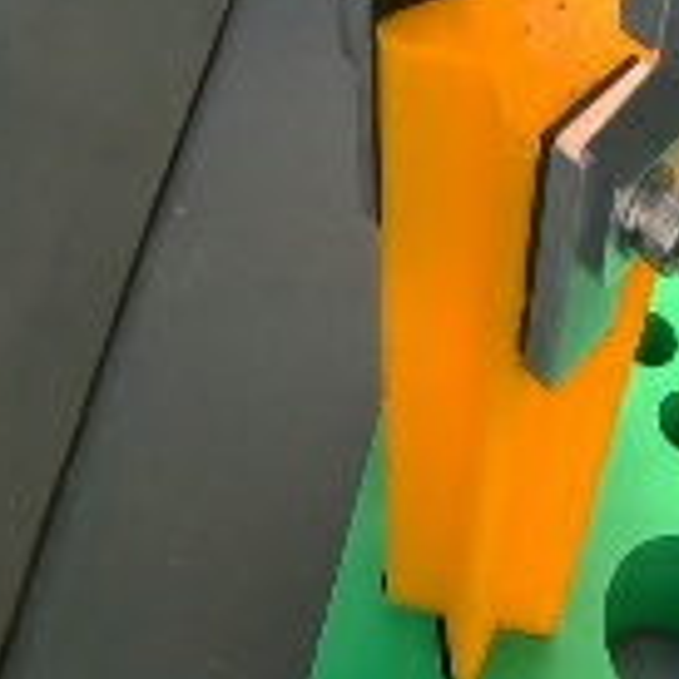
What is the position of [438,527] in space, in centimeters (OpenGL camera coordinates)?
(2.6, -3.6, -19.6)

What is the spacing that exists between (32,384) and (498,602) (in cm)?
22.0

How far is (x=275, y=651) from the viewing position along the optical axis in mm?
291

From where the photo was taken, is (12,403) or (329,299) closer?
(12,403)

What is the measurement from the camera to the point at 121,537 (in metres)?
0.326

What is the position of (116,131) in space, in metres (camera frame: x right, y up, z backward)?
(-0.113, 0.079, -0.420)

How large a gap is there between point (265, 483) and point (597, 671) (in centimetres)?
15.7

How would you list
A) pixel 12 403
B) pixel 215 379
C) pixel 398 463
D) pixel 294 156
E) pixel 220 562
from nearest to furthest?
pixel 398 463 < pixel 220 562 < pixel 12 403 < pixel 215 379 < pixel 294 156

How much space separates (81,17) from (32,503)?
202 mm

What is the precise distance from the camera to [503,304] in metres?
0.141

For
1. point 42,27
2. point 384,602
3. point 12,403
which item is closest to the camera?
point 384,602

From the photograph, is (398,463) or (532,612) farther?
(532,612)

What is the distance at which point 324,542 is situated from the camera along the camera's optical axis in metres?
0.313

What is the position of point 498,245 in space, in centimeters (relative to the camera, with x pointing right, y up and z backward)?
(2.8, 1.2, -13.3)

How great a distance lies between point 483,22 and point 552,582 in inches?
4.84

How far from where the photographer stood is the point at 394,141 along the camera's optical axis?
0.139 metres

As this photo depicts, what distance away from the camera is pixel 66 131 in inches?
15.62

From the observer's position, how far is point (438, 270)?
151mm

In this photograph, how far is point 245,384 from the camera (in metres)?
0.361

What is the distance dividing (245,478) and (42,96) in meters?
0.175

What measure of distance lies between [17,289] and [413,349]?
9.53 inches

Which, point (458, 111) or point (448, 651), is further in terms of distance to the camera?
point (448, 651)

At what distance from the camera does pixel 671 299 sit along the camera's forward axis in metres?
0.295
